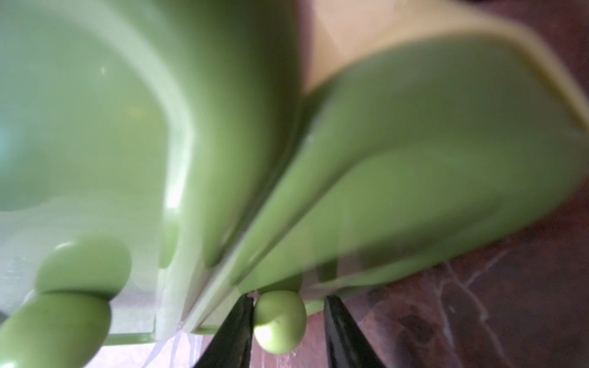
How far do the fingertips need to slide left or right to match up with the pale green knob at (x=279, y=309) in cm?
left by 0.4

